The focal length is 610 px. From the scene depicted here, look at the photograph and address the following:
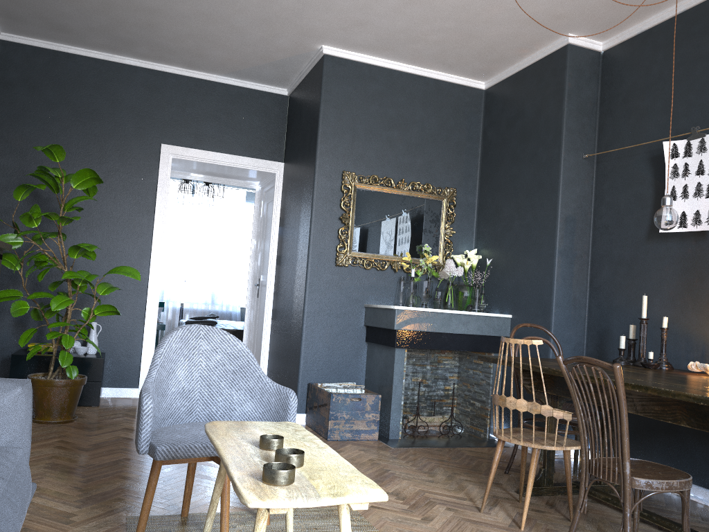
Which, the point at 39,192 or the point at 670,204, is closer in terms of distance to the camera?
the point at 670,204

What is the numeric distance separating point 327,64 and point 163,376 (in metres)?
3.31

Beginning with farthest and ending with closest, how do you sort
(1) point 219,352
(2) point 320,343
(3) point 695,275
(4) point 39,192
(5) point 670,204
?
1. (4) point 39,192
2. (2) point 320,343
3. (3) point 695,275
4. (5) point 670,204
5. (1) point 219,352

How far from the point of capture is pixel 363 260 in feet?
16.3

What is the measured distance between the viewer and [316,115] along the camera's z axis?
16.4ft

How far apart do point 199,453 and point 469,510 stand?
56.4 inches

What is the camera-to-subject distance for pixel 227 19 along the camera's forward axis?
15.0 feet

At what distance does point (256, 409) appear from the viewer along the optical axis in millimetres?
2638

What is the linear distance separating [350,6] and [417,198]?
5.34 ft

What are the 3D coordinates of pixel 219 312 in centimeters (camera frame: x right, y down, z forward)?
(-224, 60, 1015)

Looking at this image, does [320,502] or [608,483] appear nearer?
[320,502]

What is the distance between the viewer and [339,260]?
491cm

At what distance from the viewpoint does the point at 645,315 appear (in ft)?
11.6

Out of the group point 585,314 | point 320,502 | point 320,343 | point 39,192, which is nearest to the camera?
point 320,502

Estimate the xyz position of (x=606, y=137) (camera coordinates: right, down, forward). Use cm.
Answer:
(181, -99, 440)

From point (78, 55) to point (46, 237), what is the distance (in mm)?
1951

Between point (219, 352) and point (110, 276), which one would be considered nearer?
point (219, 352)

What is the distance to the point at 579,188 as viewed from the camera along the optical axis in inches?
174

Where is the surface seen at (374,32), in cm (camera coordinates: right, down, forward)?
(15, -182, 459)

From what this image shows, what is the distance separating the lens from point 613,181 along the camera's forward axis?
431 cm

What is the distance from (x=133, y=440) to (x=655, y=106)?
398 cm

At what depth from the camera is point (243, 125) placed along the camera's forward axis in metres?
5.83

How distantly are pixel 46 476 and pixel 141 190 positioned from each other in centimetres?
307
